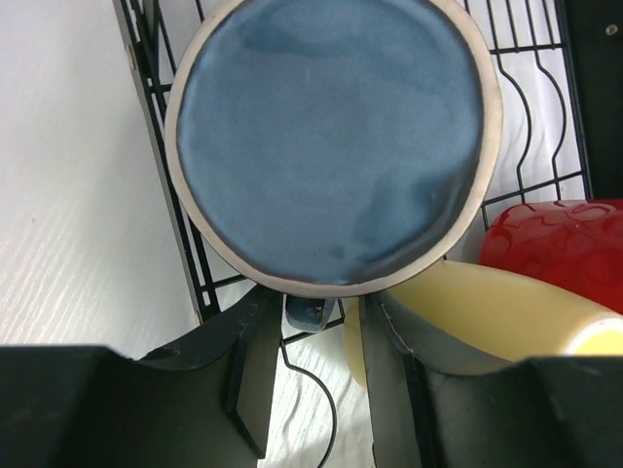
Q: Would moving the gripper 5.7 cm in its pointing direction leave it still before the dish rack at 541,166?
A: Yes.
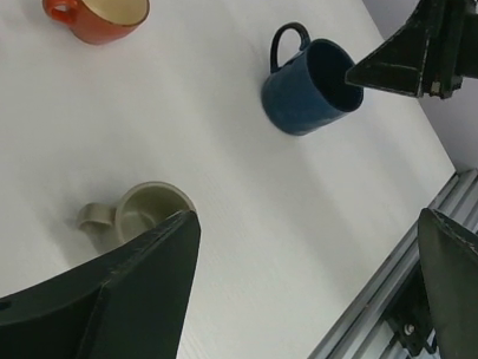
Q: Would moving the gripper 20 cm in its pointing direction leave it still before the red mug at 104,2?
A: Yes.
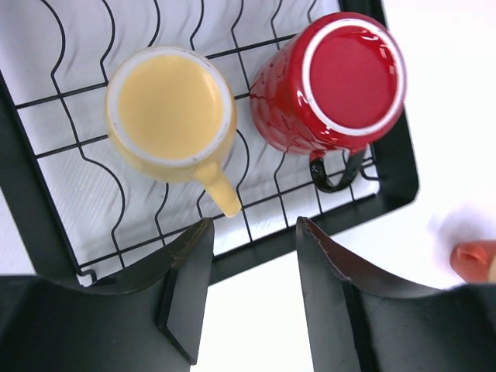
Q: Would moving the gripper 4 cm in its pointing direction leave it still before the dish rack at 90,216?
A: Yes.
